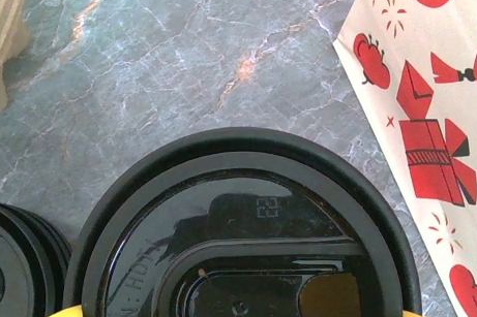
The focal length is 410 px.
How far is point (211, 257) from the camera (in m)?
0.088
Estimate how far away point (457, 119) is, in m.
0.175
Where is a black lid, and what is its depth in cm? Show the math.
Location: (241, 261)
Endpoints: (66, 282), (416, 278)
Apparent size = √((416 - 66)² + (282 - 278)²) = 350 px
True size ≈ 7.9 cm
Depth = focal length · true size / apparent size = 410 · 7.9 / 350 = 9.3 cm
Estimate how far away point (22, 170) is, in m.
0.244
